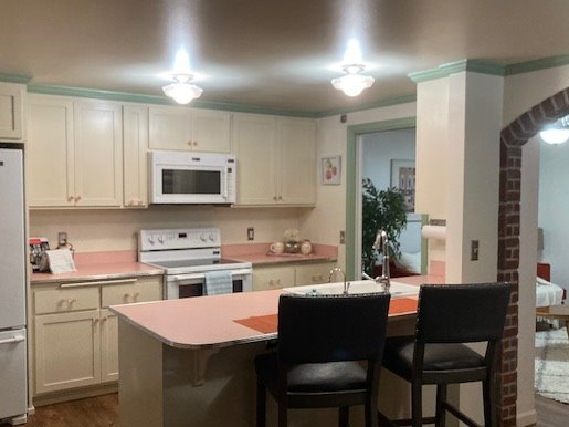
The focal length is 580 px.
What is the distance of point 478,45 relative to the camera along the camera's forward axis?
2947 millimetres

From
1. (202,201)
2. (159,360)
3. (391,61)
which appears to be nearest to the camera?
(159,360)

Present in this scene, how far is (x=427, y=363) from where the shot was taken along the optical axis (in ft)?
8.48

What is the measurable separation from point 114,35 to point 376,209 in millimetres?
3756

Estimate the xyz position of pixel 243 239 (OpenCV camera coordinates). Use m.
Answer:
(-0.38, 0.24, 5.40)

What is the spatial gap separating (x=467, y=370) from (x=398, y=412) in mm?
744

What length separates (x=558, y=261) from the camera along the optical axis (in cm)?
701

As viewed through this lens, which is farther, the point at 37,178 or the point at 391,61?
the point at 37,178

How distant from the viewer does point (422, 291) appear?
2.45m

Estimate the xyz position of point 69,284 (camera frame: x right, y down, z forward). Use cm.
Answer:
(-147, 49, 390)

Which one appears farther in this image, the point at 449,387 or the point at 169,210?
the point at 169,210

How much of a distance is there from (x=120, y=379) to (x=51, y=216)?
77.2 inches

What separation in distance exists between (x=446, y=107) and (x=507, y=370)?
5.31 feet

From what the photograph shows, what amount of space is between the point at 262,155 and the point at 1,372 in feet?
8.92

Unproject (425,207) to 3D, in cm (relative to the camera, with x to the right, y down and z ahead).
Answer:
(87, -4, 360)

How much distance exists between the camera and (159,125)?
4.58 m

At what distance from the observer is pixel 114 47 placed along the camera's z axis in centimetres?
292

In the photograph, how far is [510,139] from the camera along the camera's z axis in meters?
3.45

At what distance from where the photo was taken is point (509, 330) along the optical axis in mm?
3541

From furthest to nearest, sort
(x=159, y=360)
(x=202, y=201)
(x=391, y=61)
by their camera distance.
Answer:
(x=202, y=201)
(x=391, y=61)
(x=159, y=360)

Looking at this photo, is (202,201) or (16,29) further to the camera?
(202,201)

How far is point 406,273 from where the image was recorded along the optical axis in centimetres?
599

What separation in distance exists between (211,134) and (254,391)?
8.76 ft
